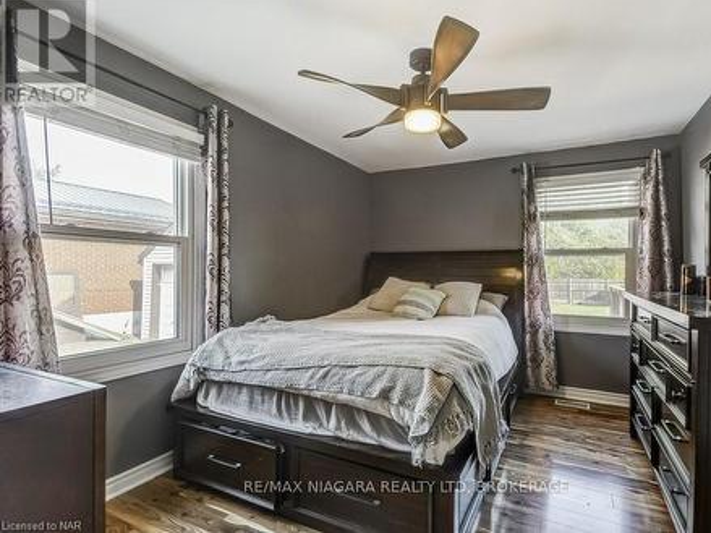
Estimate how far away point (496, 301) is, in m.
3.574
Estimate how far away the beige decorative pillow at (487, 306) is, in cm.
339.1
